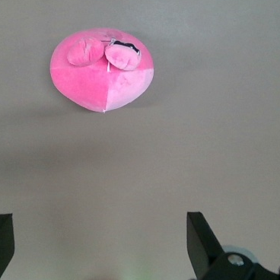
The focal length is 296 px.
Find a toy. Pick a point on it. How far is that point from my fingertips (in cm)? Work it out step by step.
Where the fingertips would meet: pixel (100, 218), depth: about 16.4 cm
Toy: pixel (103, 72), depth: about 46.1 cm
Forward = object depth - fingertip depth = 46.1 - 16.4 = 29.7 cm
Right of the fingertips: about -1.5 cm
Down from the fingertips: about -12.1 cm
Total distance = sqrt(forward^2 + right^2 + down^2) = sqrt(29.7^2 + (-1.5)^2 + (-12.1)^2) = 32.1 cm
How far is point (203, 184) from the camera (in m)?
0.658
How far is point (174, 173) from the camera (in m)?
0.653
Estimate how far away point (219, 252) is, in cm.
11.2
